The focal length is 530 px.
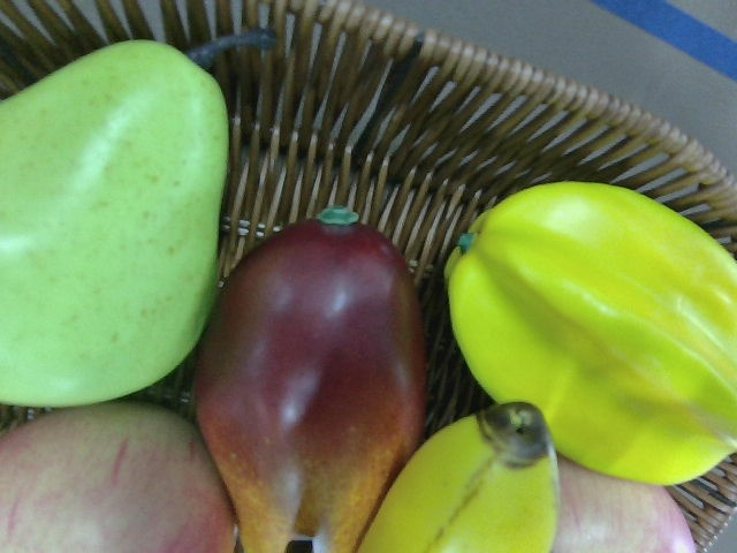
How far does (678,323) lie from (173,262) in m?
0.12

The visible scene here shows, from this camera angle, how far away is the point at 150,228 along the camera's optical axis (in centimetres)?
11.3

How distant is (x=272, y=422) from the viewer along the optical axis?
0.13 meters

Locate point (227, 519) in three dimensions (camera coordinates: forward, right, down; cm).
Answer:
(14.7, -3.9, 6.8)

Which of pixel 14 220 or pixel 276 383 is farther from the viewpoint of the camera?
pixel 276 383

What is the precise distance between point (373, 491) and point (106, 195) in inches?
3.64

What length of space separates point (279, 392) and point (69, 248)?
0.06 metres

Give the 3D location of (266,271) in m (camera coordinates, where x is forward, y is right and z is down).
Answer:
(0.134, -0.026, -0.001)

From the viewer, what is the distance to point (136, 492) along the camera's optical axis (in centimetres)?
13.3

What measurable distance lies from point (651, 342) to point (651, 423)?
0.03 meters

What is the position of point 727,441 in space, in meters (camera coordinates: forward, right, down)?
(0.133, 0.090, 0.042)

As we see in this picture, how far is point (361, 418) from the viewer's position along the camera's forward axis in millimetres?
129

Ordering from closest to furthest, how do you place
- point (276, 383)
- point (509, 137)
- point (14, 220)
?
1. point (14, 220)
2. point (276, 383)
3. point (509, 137)

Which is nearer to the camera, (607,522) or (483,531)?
(483,531)

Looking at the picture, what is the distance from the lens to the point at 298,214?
16.9cm

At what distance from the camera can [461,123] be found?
144 mm

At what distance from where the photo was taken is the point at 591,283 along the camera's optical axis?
0.421 ft

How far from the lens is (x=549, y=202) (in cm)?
13.9

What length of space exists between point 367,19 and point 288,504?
11.6 cm

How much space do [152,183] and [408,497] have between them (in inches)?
3.59

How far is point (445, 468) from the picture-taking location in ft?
0.40

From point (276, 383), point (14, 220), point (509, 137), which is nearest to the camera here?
point (14, 220)
